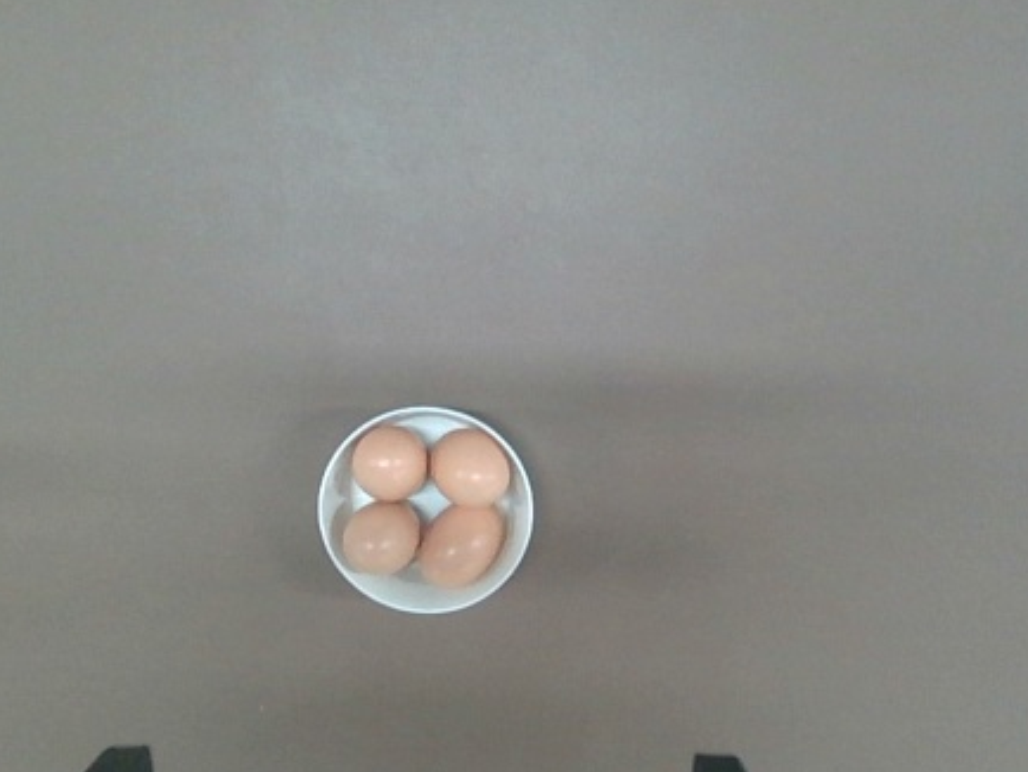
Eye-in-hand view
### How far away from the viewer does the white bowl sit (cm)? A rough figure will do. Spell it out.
fifty-two centimetres

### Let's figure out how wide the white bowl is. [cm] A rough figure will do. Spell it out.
twelve centimetres

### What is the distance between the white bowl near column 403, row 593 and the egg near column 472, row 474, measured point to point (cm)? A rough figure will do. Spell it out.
eight centimetres

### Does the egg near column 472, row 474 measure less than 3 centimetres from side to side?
no

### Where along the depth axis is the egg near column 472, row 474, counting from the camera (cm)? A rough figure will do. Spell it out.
fifty centimetres

